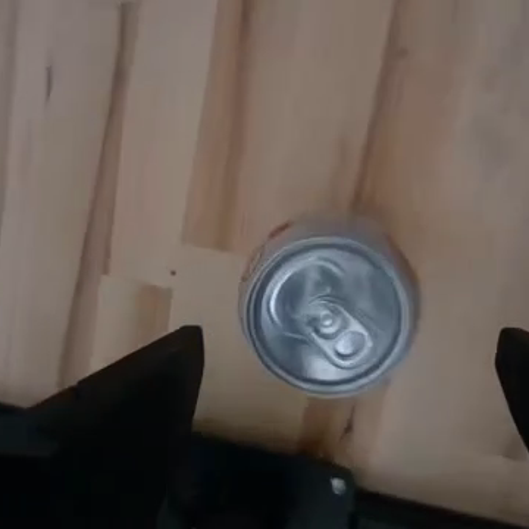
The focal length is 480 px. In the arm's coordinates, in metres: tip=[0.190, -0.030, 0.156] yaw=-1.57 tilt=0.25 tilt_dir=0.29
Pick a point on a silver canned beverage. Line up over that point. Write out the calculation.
Silver canned beverage: at (324, 307)
Spot straight below the gripper: (353, 312)
Gap right in the image ≈ -0.010 m
Gap up in the image ≈ 0.001 m
Image right, in the arm's axes = (cos(yaw), sin(yaw)) = (cos(-1.57), sin(-1.57)) = (0.001, -1.000)
Image up, in the arm's axes = (-sin(yaw), cos(yaw)) = (1.000, 0.001)
Move = gap right × image right + gap up × image up = -0.010 × (0.001, -1.000) + 0.001 × (1.000, 0.001) = (0.001, 0.010) m
Goal = tip + move = (0.190, -0.030) + (0.001, 0.010) = (0.191, -0.020) m
Length of the move = √(0.001² + 0.010²) = 0.010 m
Lined up before moving (within 0.02 m)? 0.010 < 0.02, so yes
